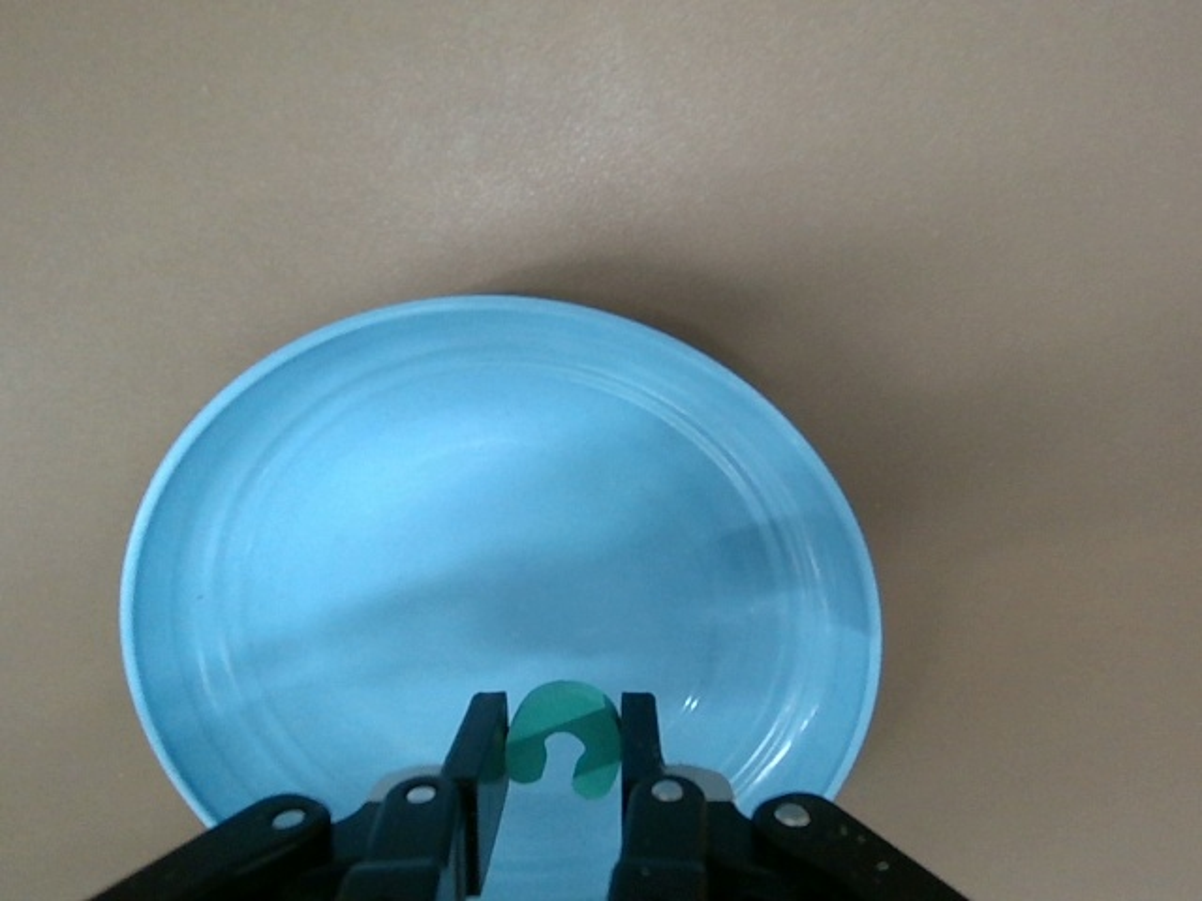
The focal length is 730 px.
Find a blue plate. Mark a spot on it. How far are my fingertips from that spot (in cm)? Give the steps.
Where the fingertips would meet: at (561, 733), depth ≈ 16.4 cm
Blue plate: at (453, 498), depth ≈ 19.8 cm
Ahead = object depth - fingertip depth = 19.8 - 16.4 = 3.4 cm
Right of the fingertips ≈ -3.1 cm
Down from the fingertips ≈ -5.1 cm
Straight-line distance = √(ahead² + right² + down²) = √(3.4² + (-3.1)² + (-5.1)²) = 6.9 cm
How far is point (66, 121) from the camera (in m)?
0.172
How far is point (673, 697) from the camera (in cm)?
21.6
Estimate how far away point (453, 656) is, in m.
0.212
